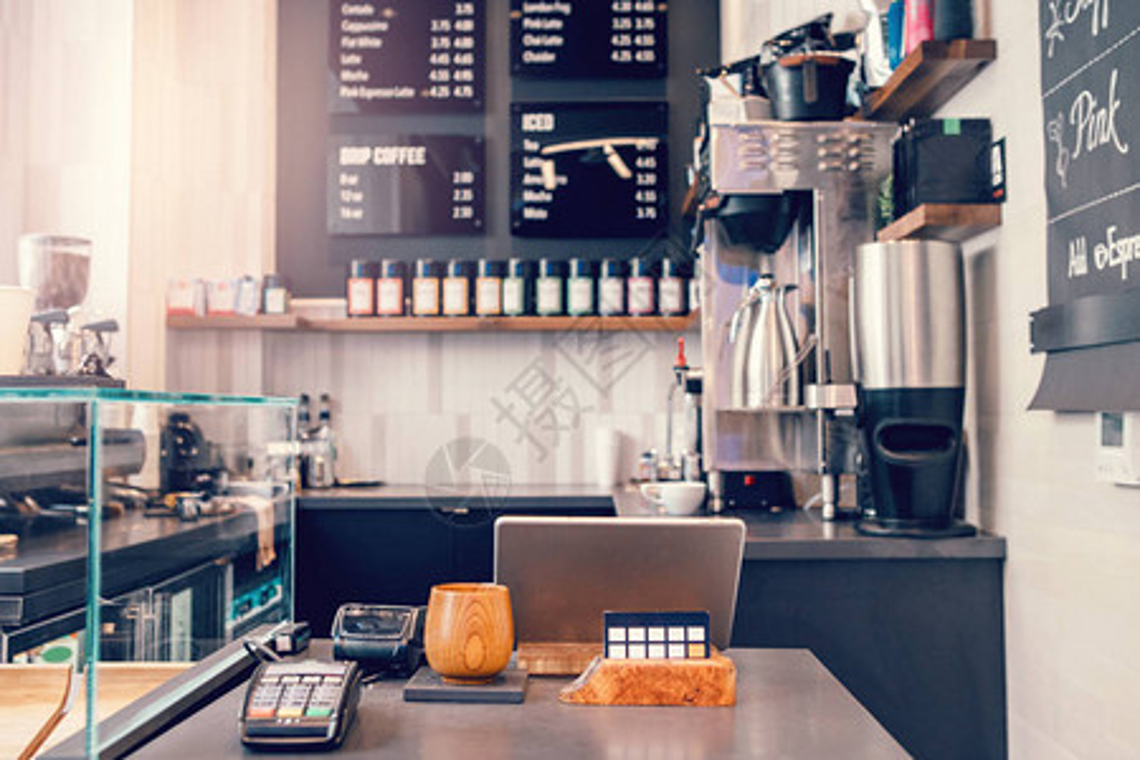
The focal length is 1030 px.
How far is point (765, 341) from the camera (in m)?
2.78
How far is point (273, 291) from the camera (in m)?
4.13
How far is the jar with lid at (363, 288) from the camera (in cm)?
413.7
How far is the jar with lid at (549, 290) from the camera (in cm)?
411.7
